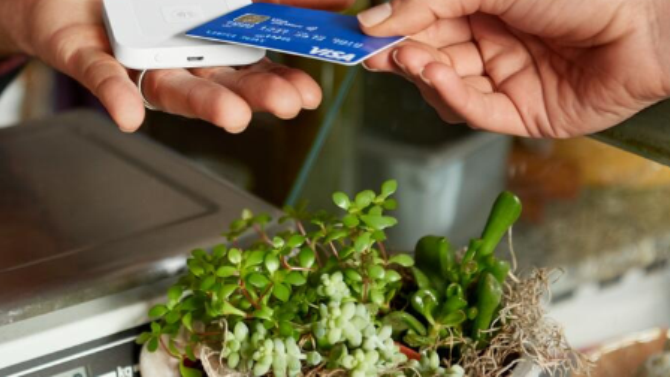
Operator: Need the blue credit card's length. In centimetres, please.
Robot: 8.7
